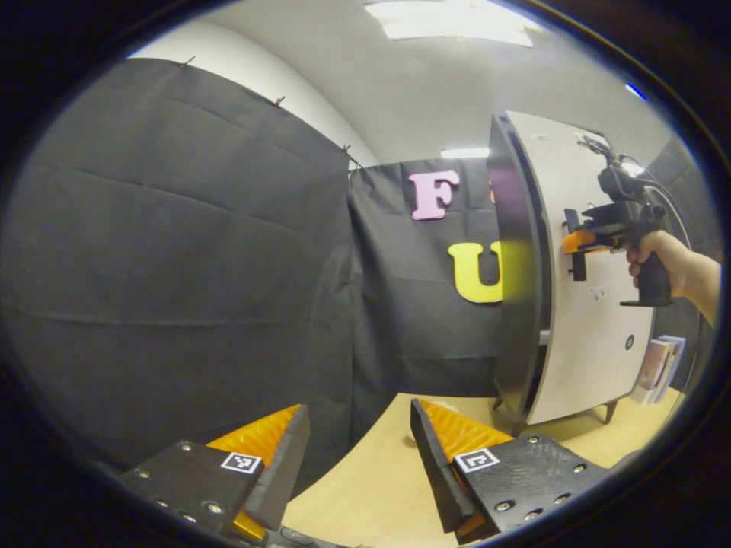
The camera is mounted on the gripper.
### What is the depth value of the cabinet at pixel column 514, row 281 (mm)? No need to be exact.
589 millimeters

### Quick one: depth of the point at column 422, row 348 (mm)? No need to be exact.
1038 millimeters

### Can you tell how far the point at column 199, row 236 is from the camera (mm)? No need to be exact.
571 millimeters

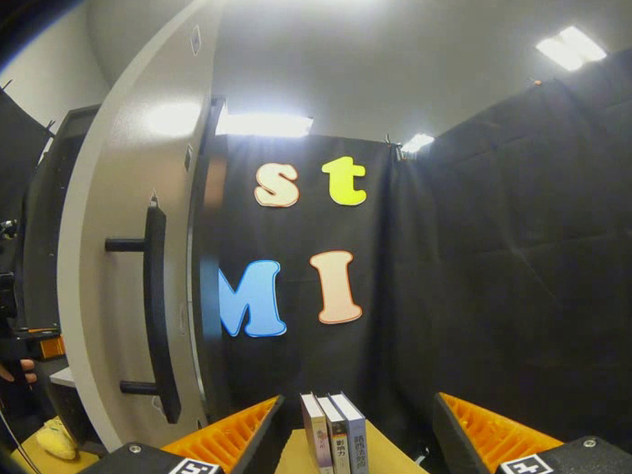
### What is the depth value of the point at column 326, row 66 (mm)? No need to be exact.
1997 millimeters

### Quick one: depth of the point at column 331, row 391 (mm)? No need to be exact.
885 millimeters

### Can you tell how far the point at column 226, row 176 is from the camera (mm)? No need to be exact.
1104 millimeters

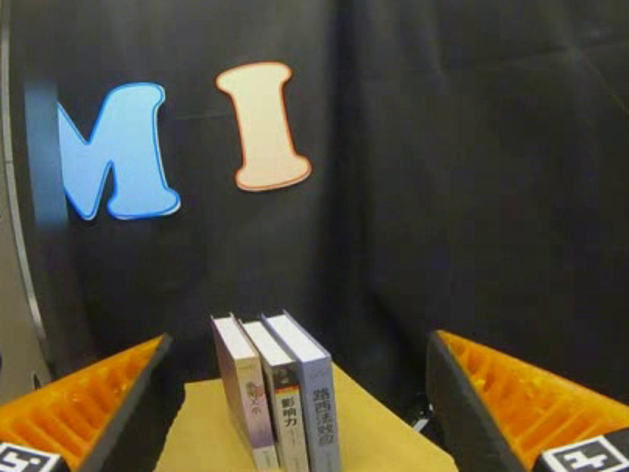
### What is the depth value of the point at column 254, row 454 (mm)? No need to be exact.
609 millimeters

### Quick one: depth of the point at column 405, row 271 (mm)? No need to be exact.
1023 millimeters

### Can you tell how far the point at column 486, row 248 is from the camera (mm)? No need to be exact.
866 millimeters

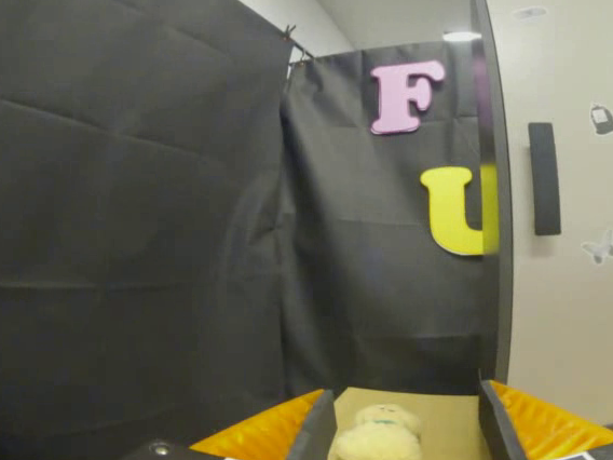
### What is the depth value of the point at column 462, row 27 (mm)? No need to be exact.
2406 millimeters

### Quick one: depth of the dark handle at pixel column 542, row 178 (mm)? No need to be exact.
346 millimeters

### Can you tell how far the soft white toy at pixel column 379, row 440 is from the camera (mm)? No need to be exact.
484 millimeters

